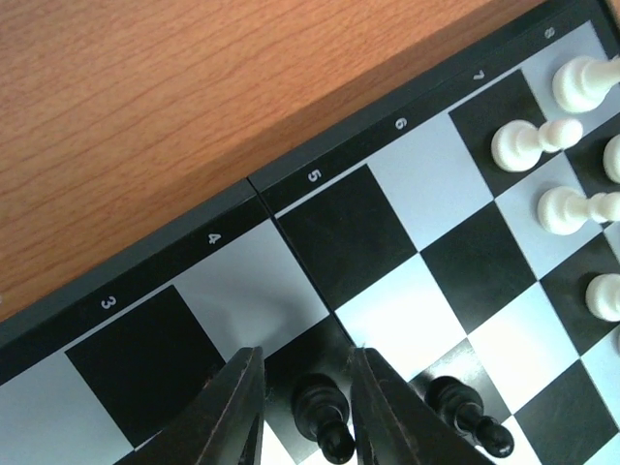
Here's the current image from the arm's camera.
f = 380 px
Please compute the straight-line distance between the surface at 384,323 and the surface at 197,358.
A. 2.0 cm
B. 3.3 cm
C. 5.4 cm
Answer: C. 5.4 cm
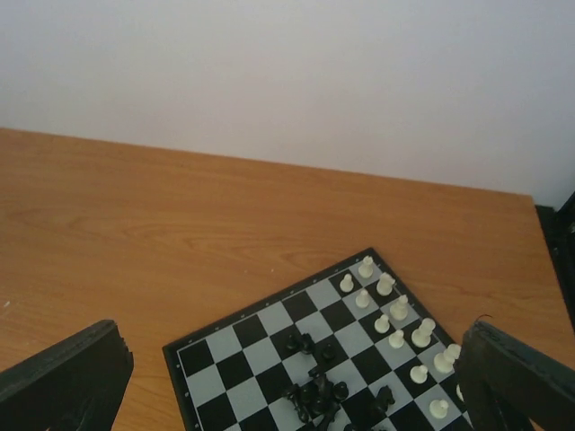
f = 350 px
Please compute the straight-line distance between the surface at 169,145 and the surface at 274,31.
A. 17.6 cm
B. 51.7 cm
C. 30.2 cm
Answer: C. 30.2 cm
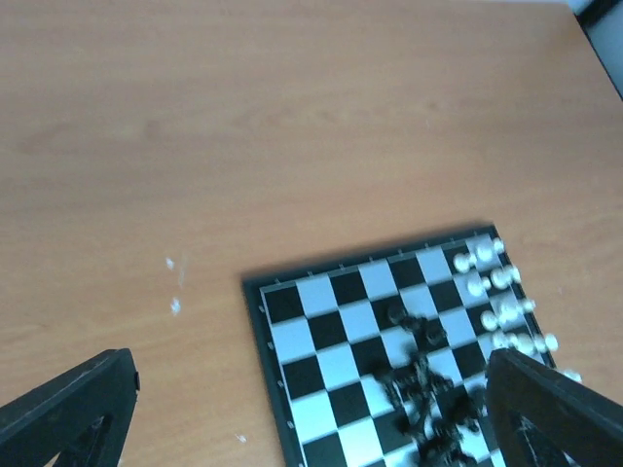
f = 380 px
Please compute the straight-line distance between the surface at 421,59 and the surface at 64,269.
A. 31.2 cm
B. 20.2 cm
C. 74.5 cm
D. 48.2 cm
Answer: D. 48.2 cm
